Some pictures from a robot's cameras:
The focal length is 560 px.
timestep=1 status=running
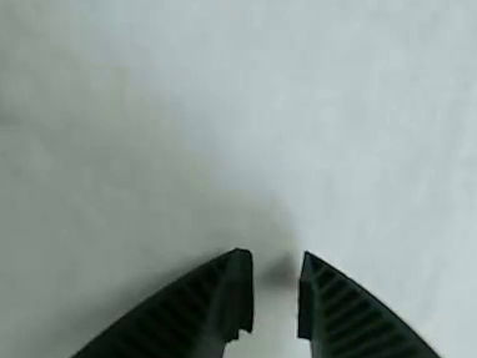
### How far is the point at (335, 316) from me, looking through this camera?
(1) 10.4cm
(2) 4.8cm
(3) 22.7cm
(1)

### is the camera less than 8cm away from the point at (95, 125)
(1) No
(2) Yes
(1)

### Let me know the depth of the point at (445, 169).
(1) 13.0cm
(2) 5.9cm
(1)

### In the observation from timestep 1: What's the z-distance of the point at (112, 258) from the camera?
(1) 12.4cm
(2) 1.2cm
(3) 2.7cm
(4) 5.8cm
(1)

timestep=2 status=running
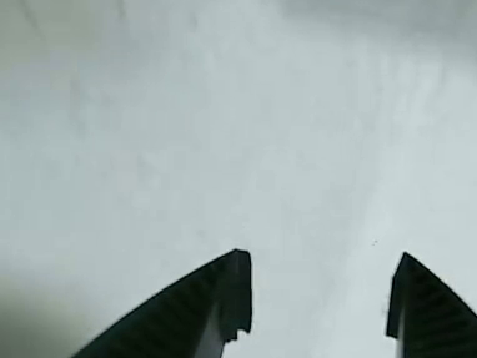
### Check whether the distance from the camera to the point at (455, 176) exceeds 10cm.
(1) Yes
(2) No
(1)

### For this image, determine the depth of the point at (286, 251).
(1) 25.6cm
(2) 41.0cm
(1)

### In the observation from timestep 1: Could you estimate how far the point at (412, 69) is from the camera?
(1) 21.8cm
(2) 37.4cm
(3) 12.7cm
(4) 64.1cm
(3)

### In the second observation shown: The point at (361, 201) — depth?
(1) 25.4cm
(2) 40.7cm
(1)

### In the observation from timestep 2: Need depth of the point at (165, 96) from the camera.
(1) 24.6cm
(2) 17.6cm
(1)

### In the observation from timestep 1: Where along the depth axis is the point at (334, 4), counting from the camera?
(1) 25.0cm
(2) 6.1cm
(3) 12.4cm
(3)

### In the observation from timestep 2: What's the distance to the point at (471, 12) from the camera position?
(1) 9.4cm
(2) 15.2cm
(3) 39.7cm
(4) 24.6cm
(4)

